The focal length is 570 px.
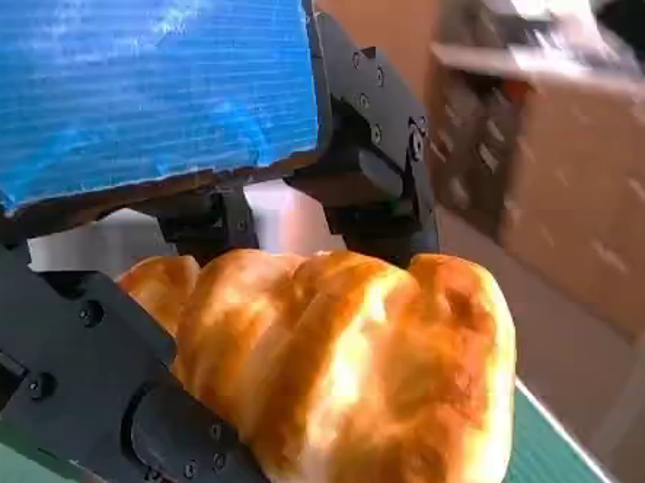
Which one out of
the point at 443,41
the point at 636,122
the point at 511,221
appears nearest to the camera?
the point at 636,122

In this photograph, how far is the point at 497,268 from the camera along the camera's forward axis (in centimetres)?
255.8

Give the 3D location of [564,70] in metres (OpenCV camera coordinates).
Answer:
(0.996, -0.705, 2.378)

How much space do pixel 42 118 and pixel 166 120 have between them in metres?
0.014

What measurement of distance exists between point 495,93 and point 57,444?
3.035 meters

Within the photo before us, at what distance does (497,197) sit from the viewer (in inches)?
112.82

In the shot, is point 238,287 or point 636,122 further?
point 636,122

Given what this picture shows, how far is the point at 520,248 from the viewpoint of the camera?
8.552 ft

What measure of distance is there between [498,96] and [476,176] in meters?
0.423

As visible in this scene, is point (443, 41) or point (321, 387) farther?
point (443, 41)

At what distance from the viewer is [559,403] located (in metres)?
1.642

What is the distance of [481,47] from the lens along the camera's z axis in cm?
317.2

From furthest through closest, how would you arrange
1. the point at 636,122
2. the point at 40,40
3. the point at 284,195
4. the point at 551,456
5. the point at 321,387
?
1. the point at 636,122
2. the point at 284,195
3. the point at 551,456
4. the point at 321,387
5. the point at 40,40

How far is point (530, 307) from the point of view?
2.214 m

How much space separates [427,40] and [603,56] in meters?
1.247

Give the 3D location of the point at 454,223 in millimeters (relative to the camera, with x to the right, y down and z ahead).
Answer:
(715, -97, 3101)

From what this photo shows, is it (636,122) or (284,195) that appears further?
(636,122)

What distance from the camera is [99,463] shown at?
81 mm

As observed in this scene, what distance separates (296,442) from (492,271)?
2545 mm

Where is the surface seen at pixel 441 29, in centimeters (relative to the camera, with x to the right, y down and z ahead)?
(71.5, -126.9, 346.3)

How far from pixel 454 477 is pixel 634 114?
2.226m

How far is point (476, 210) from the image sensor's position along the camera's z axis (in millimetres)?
3042

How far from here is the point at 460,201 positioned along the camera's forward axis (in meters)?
3.189
